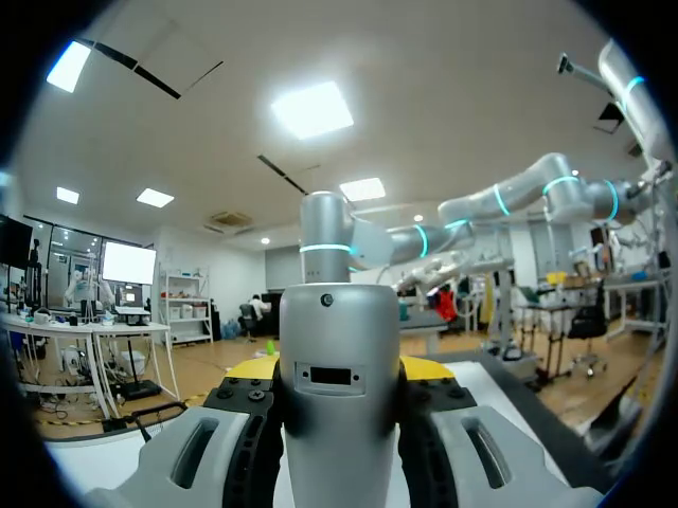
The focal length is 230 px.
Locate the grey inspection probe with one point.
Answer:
[340, 348]

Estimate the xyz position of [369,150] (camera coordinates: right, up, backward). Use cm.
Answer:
(29.9, 132.6, -244.3)

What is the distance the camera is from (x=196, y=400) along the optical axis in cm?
149.5

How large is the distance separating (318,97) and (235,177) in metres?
1.749

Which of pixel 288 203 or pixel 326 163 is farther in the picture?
pixel 288 203

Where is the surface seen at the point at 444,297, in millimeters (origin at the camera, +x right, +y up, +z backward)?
(1976, -717, -4085)

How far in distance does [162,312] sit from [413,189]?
5.287 metres

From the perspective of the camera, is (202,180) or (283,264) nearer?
(202,180)

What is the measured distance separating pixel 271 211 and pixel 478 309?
4.810 meters

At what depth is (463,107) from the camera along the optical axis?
1.600 meters

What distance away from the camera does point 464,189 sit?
333.0 cm

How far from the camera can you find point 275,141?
212.4 cm

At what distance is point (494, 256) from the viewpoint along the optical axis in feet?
5.758

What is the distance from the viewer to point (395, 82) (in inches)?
55.74

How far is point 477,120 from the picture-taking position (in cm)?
173.3

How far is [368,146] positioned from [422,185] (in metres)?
1.356

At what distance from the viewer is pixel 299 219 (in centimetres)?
446.4

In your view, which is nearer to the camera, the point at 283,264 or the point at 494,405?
the point at 494,405
